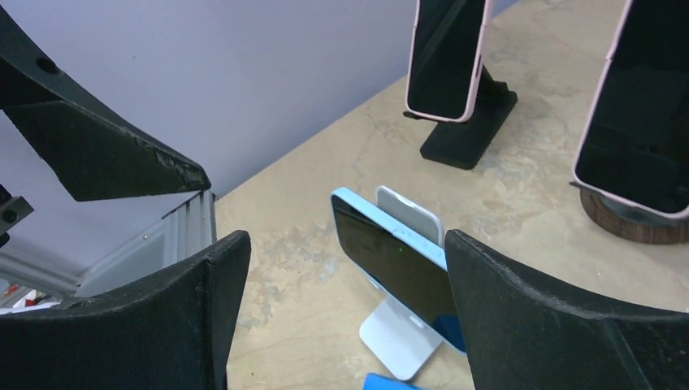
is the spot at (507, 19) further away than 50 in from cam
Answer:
no
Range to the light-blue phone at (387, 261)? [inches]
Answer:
10.3 in
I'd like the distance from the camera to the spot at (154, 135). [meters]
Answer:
0.503 m
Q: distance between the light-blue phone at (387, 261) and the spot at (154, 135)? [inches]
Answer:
16.4 in
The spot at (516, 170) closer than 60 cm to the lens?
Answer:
yes
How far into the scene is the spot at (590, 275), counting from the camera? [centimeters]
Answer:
27.3 cm
